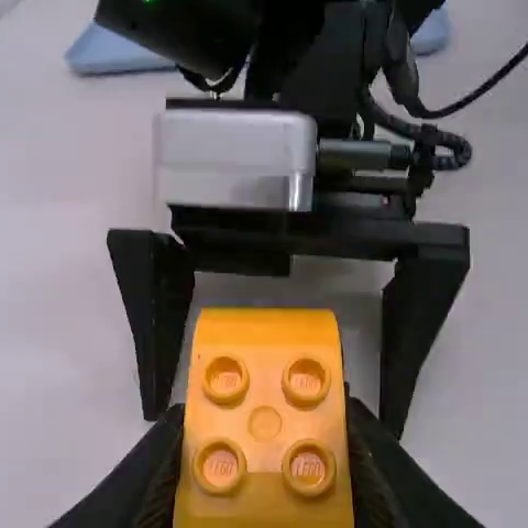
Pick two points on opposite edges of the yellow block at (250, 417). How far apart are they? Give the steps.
True size ~ 3.2 cm
Edges: (185, 417), (347, 417)
Size in pixels = 347 - 185 = 162 px
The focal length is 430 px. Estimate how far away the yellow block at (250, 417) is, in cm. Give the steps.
Depth = focal length * true size / size in pixels = 430 * 3.2 / 162 = 8.5 cm
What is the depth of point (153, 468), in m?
0.07
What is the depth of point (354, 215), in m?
0.16
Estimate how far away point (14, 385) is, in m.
0.21
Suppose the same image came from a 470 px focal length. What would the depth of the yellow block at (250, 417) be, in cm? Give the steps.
Depth = focal length * true size / size in pixels = 470 * 3.2 / 162 = 9.3 cm
